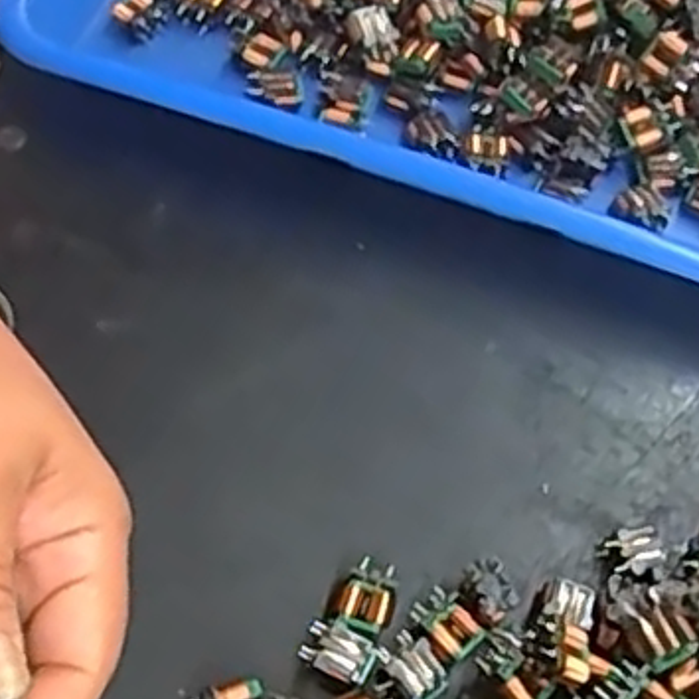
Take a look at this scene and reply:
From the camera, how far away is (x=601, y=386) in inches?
13.97

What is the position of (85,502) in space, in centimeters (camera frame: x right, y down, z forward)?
(-6.2, 3.6, 26.0)

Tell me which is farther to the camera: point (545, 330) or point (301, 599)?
point (545, 330)

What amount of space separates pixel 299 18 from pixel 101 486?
212 mm

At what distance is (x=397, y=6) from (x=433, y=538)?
0.626 feet

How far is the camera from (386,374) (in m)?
0.351

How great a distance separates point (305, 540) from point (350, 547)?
0.044ft

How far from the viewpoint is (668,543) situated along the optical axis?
326mm

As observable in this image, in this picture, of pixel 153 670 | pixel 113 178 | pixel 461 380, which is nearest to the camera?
pixel 153 670

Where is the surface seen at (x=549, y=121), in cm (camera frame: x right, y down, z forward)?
(6.9, -7.8, 38.7)

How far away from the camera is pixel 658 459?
343 millimetres

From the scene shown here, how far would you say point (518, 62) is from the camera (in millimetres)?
393

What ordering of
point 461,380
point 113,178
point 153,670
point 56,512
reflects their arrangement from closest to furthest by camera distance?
point 56,512 < point 153,670 < point 461,380 < point 113,178

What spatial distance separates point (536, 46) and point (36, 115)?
0.584 ft

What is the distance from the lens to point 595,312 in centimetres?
37.1

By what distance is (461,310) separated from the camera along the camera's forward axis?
0.366m

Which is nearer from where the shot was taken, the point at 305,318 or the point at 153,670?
the point at 153,670

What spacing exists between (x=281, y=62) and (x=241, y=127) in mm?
33

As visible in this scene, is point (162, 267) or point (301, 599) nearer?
point (301, 599)

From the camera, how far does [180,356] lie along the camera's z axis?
0.349 meters

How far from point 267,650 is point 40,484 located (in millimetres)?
89

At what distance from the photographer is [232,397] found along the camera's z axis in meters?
0.341

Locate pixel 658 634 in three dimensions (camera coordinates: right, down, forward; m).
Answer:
(0.081, 0.075, 0.287)
